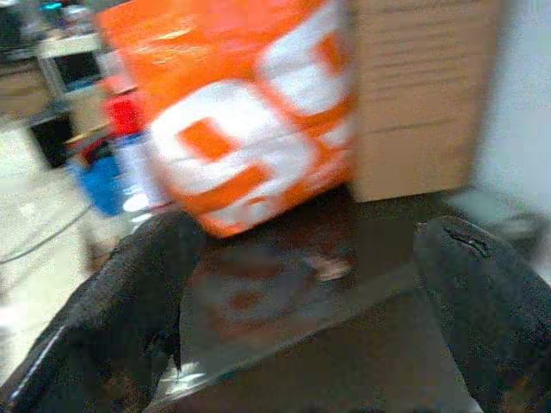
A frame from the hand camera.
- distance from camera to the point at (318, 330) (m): 0.383
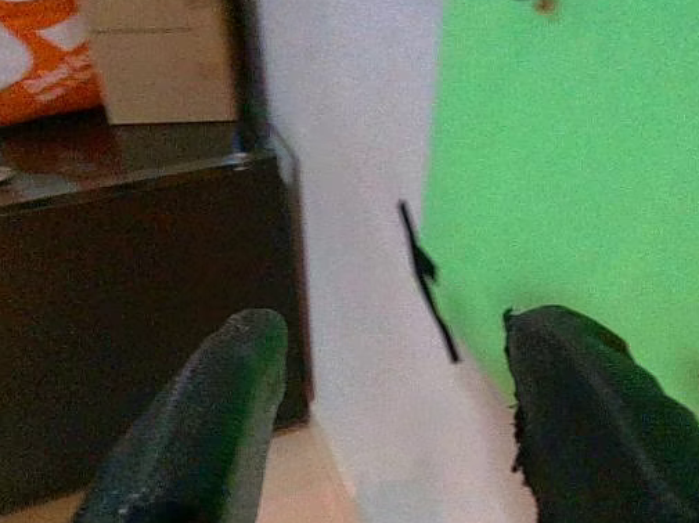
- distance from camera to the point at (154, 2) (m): 0.649
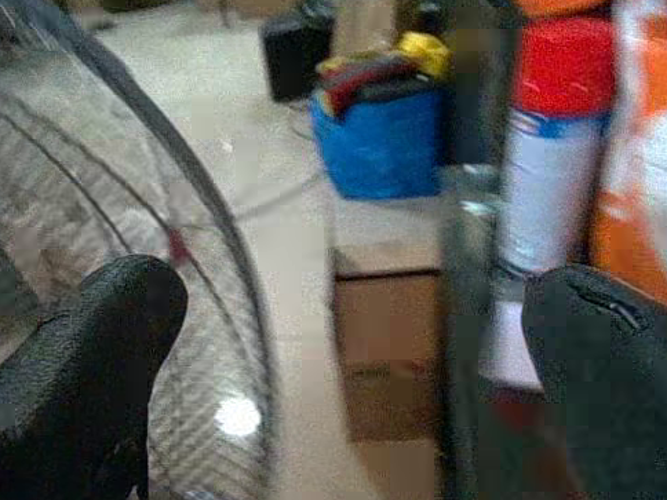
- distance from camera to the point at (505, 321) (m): 0.431
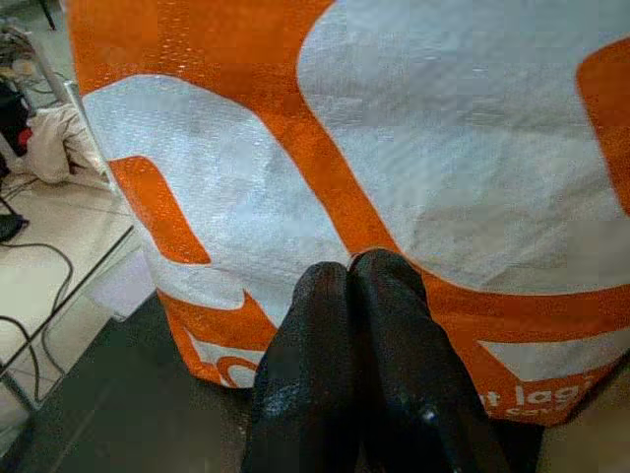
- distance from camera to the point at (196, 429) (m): 0.265
